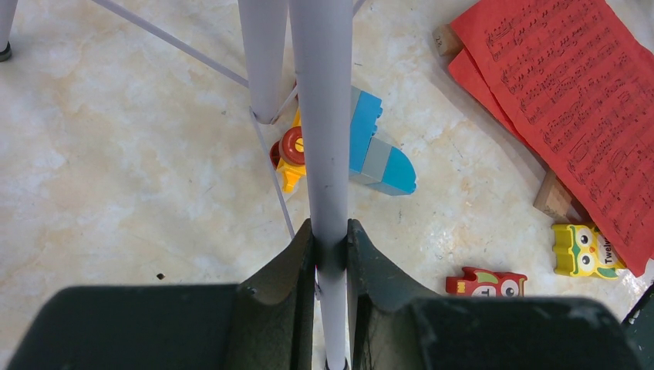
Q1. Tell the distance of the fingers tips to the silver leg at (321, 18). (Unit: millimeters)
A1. 98 mm

